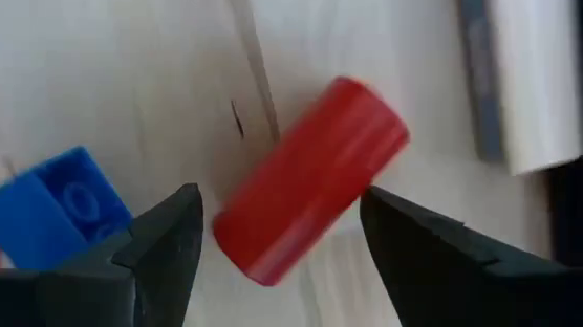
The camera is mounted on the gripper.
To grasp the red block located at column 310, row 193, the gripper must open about 0.027 meters.
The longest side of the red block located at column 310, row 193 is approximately 0.062 meters.
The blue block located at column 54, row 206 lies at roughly 0.088 meters from the camera.
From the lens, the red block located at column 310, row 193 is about 0.095 meters away.
